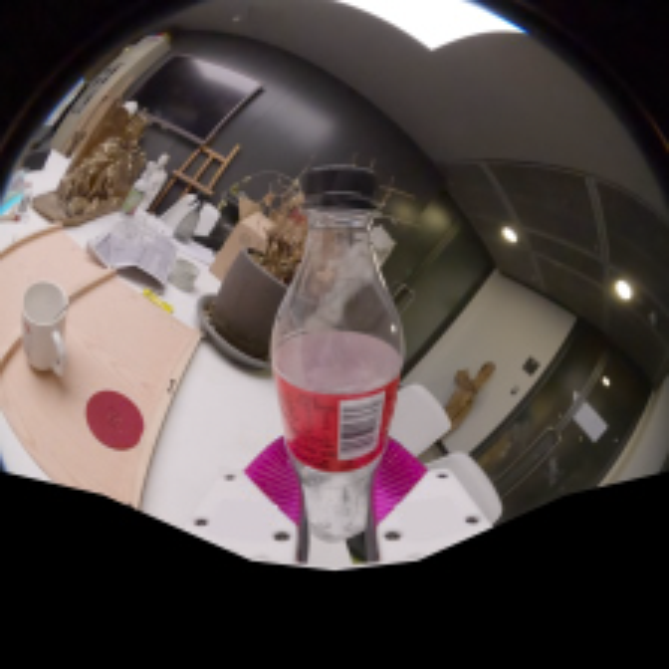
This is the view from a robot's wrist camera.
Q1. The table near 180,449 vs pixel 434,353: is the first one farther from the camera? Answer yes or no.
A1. no

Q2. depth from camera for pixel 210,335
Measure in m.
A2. approximately 0.509 m

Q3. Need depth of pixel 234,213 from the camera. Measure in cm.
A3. approximately 209.6 cm

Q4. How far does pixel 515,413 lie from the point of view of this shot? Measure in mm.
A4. approximately 2519 mm

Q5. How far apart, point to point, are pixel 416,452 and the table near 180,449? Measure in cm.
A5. approximately 107.1 cm

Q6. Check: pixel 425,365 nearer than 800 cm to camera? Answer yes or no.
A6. yes

